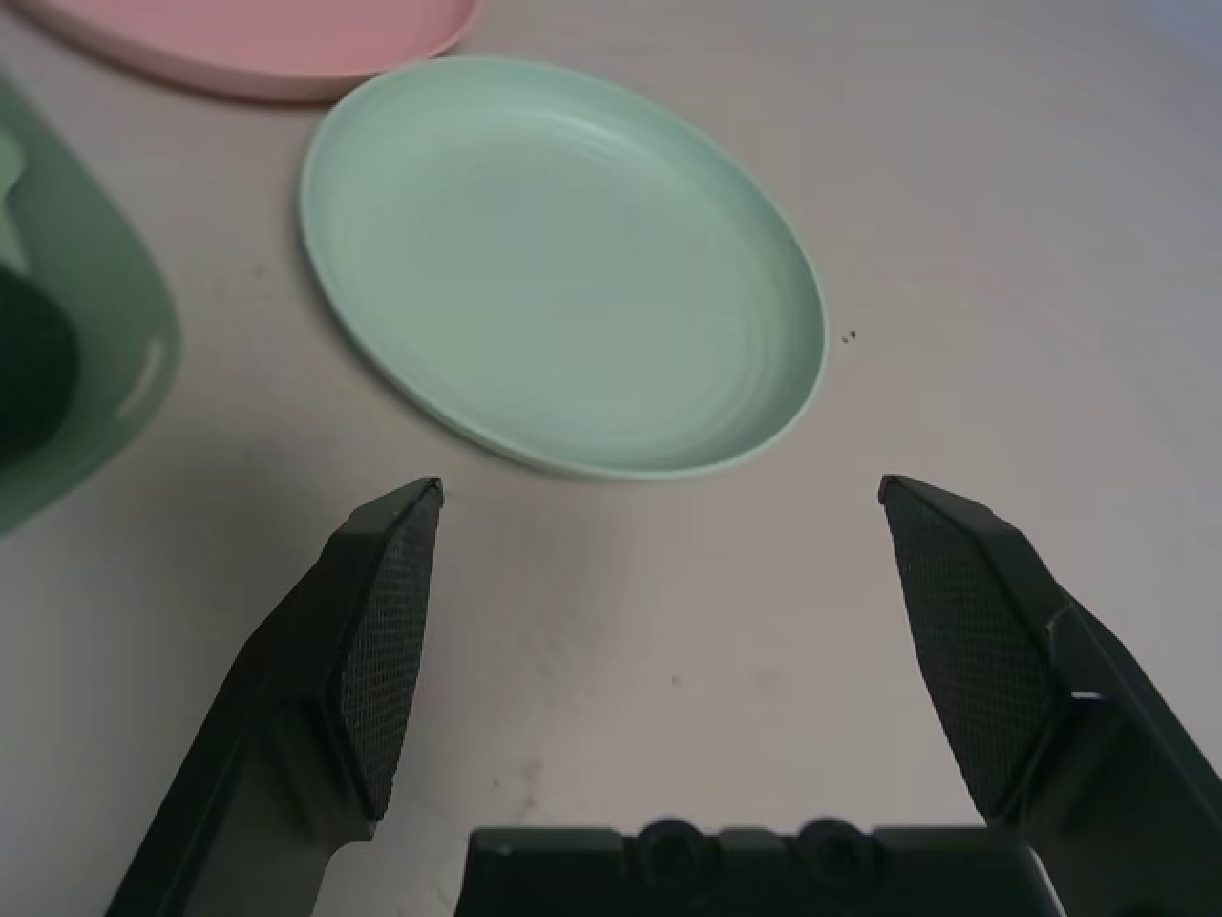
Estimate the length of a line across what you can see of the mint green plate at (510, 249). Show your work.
Physical size: about 18.2 cm
Opposite edges: (306, 162), (815, 380)
Apparent size = sqrt((815 - 306)^2 + (380 - 162)^2) = 554 px
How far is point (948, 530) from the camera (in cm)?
10.2
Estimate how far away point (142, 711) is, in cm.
16.7
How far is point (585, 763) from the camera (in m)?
0.192
